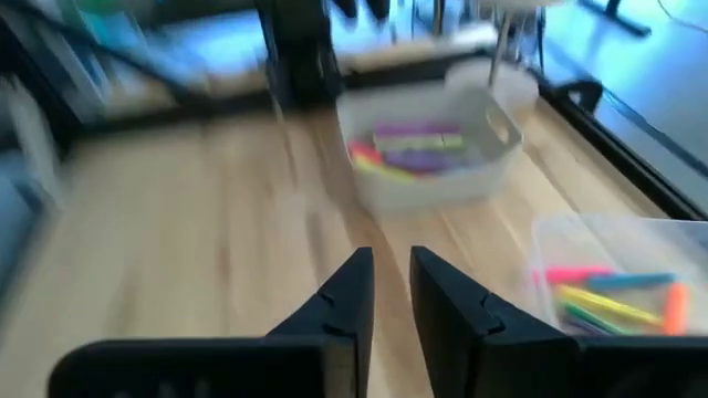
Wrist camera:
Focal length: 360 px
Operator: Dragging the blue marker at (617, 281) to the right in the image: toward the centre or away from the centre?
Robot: away from the centre
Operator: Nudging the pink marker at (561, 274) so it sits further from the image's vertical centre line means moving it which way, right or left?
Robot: right
